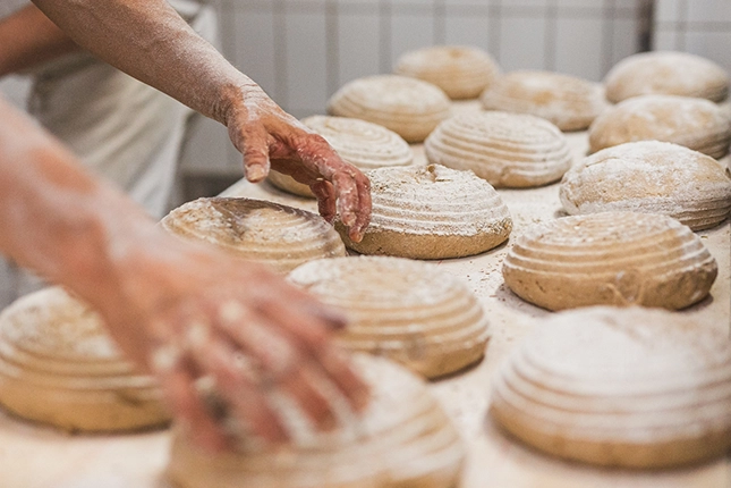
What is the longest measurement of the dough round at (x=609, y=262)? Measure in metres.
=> 0.21
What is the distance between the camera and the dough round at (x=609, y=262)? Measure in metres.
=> 1.26
